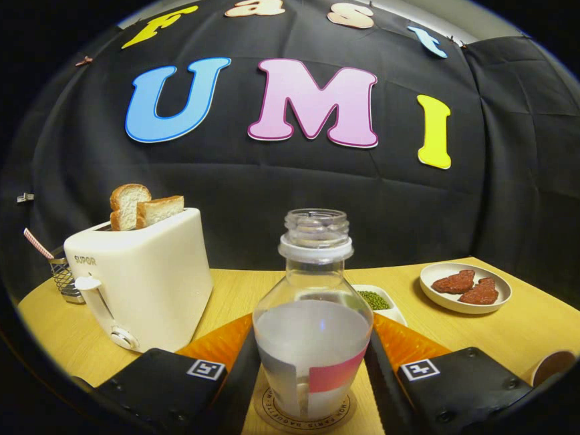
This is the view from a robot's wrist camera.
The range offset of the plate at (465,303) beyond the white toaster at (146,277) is 4 inches.
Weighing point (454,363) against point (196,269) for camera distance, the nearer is point (454,363).
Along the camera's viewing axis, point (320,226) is 4 inches out.
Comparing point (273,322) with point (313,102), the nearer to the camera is point (273,322).
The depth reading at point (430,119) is 21 inches.
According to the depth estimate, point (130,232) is 6 inches from the camera.
